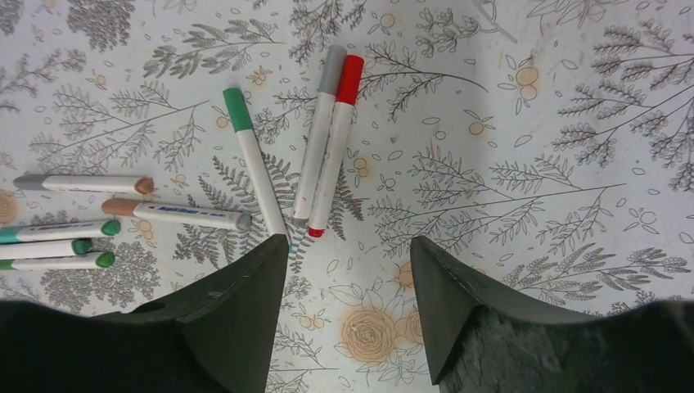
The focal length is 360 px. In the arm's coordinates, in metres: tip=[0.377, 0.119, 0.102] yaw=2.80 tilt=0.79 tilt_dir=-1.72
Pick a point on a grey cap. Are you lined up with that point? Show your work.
Grey cap: pixel (335, 56)
Where the gripper would land if lowered vertically: (378, 211)
Offset right in the image ≈ -0.026 m
Offset up in the image ≈ 0.102 m
Image right, in the arm's axes = (cos(yaw), sin(yaw)) = (cos(2.80), sin(2.80)) = (-0.942, 0.335)
Image up, in the arm's axes = (-sin(yaw), cos(yaw)) = (-0.335, -0.942)
Move = offset right * image right + offset up * image up = -0.026 * (-0.942, 0.335) + 0.102 * (-0.335, -0.942) = (-0.010, -0.105) m
Goal = tip + move = (0.377, 0.119) + (-0.010, -0.105) = (0.367, 0.014) m
Distance to move = sqrt((-0.010)^2 + (-0.105)^2) = 0.105 m
Lined up (within 0.02 m)? 0.105 >= 0.02, so no
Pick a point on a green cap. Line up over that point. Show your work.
Green cap: pixel (235, 100)
Where the gripper would land if lowered vertically: (378, 211)
Offset right in the image ≈ -0.098 m
Offset up in the image ≈ 0.078 m
Image right, in the arm's axes = (cos(yaw), sin(yaw)) = (cos(2.80), sin(2.80)) = (-0.942, 0.335)
Image up, in the arm's axes = (-sin(yaw), cos(yaw)) = (-0.335, -0.942)
Move = offset right * image right + offset up * image up = -0.098 * (-0.942, 0.335) + 0.078 * (-0.335, -0.942) = (0.066, -0.106) m
Goal = tip + move = (0.377, 0.119) + (0.066, -0.106) = (0.443, 0.013) m
Distance to move = sqrt(0.066^2 + (-0.106)^2) = 0.125 m
Already lined up (within 0.02 m)? 0.125 >= 0.02, so no
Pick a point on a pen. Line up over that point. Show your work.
Pen: pixel (348, 90)
Where the gripper would land if lowered vertically: (378, 211)
Offset right in the image ≈ -0.018 m
Offset up in the image ≈ 0.081 m
Image right, in the arm's axes = (cos(yaw), sin(yaw)) = (cos(2.80), sin(2.80)) = (-0.942, 0.335)
Image up, in the arm's axes = (-sin(yaw), cos(yaw)) = (-0.335, -0.942)
Move = offset right * image right + offset up * image up = -0.018 * (-0.942, 0.335) + 0.081 * (-0.335, -0.942) = (-0.010, -0.082) m
Goal = tip + move = (0.377, 0.119) + (-0.010, -0.082) = (0.367, 0.037) m
Distance to move = sqrt((-0.010)^2 + (-0.082)^2) = 0.083 m
Already lined up (within 0.02 m)? 0.083 >= 0.02, so no
